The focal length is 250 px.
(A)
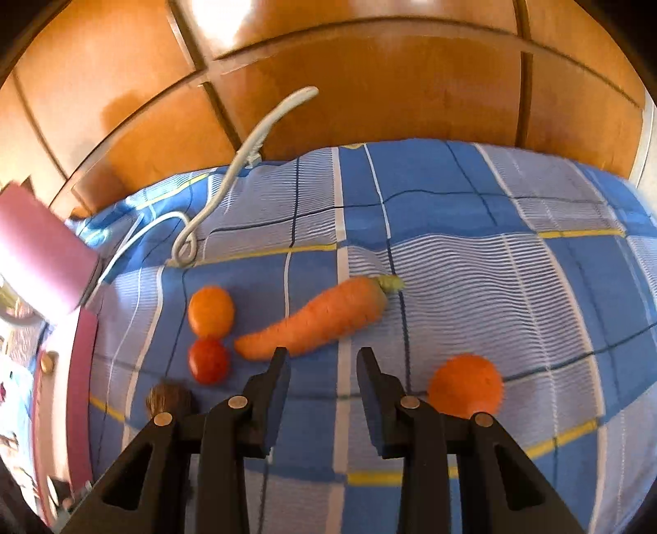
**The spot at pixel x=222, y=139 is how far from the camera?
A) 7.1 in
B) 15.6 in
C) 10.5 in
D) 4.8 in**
C

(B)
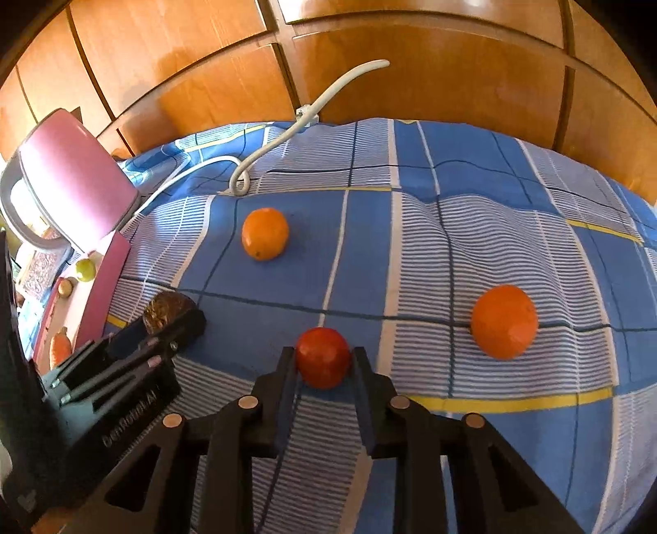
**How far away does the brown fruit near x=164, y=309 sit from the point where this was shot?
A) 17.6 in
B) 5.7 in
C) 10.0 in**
B

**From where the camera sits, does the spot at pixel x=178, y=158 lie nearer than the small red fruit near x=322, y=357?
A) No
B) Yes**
A

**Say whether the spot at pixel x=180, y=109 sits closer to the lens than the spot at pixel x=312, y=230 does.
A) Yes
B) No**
B

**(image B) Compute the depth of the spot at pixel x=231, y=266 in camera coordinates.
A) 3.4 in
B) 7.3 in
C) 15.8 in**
B

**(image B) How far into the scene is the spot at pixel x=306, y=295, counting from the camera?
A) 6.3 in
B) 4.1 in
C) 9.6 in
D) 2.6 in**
A

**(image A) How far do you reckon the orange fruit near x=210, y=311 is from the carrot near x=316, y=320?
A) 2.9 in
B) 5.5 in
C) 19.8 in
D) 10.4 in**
A

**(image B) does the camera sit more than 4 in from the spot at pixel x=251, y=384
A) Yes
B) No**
A

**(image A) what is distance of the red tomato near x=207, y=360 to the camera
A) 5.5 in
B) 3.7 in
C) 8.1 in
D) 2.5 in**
A

